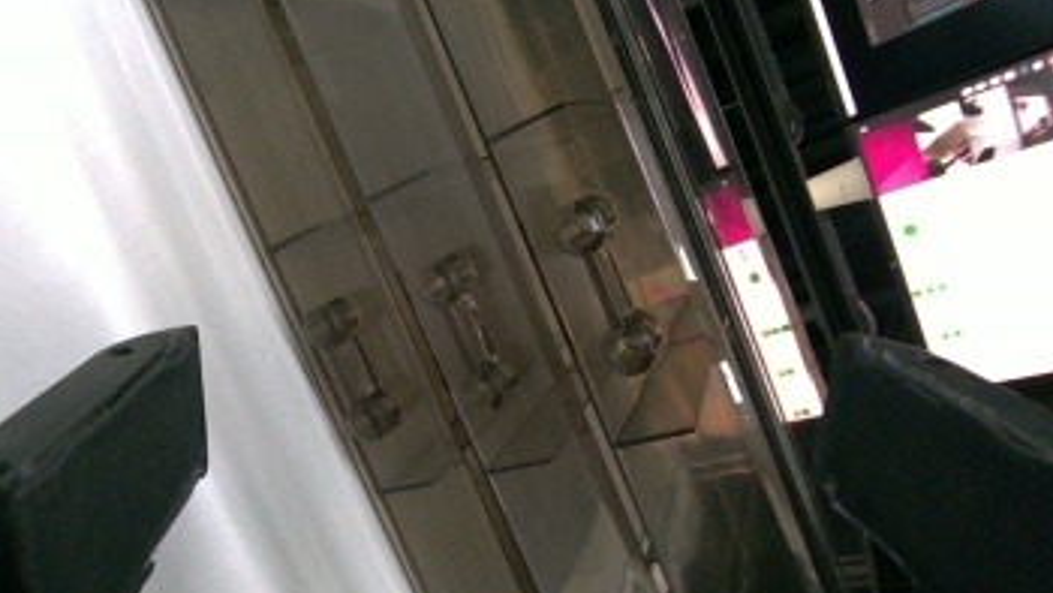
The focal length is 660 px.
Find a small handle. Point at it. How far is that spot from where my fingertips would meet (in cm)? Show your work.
Where the fingertips would meet: at (493, 338), depth ≈ 11.2 cm
Small handle: at (374, 413), depth ≈ 15.8 cm
Ahead = object depth - fingertip depth = 15.8 - 11.2 = 4.6 cm
Right of the fingertips ≈ -2.5 cm
Down from the fingertips ≈ 2.1 cm
Total distance = √(ahead² + right² + down²) = √(4.6² + (-2.5)² + 2.1²) = 5.6 cm
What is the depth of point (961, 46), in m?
1.127
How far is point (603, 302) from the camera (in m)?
0.136
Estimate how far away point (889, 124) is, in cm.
114.7
